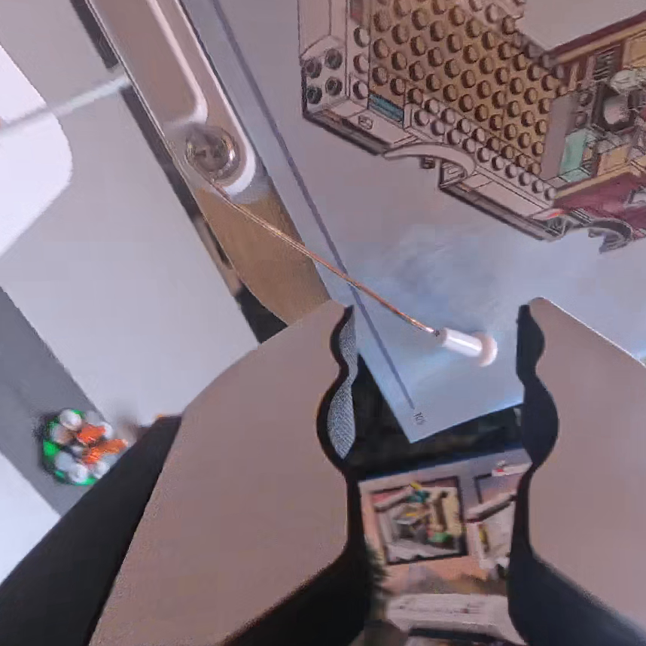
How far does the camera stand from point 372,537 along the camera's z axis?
42.2 cm

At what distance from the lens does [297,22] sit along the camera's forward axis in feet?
0.428

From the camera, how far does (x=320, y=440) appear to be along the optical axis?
90mm

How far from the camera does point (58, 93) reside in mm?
343

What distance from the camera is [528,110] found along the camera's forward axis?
14.2cm

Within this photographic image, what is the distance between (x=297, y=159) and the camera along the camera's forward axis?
144 millimetres

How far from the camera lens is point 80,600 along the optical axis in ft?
0.236
